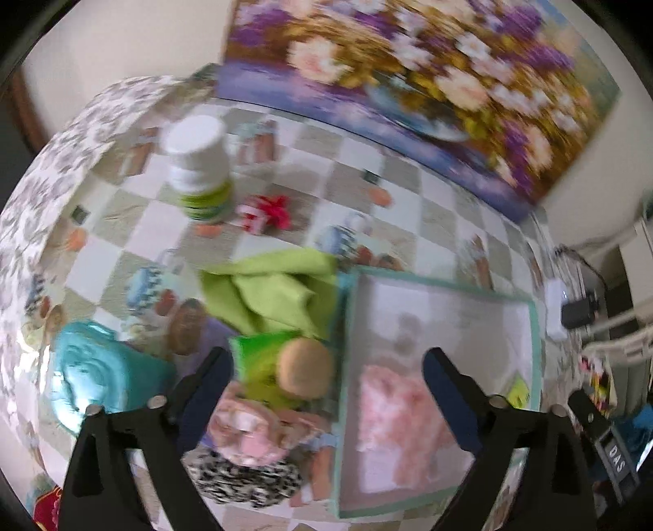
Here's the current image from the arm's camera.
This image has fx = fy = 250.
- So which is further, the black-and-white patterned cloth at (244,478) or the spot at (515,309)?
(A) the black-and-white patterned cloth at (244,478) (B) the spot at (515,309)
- (B)
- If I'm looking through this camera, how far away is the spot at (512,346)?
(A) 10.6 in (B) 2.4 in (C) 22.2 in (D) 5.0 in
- (A)
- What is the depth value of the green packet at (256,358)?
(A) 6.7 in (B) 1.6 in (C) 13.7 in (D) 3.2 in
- (A)
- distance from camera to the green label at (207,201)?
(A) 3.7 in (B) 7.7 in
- (B)
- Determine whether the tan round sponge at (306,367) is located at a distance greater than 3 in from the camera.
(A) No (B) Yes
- (B)
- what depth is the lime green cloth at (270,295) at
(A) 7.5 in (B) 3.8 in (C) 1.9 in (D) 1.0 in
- (A)
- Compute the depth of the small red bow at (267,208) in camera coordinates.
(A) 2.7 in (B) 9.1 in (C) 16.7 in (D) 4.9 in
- (B)
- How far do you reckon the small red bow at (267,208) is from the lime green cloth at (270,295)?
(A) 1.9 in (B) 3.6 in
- (B)
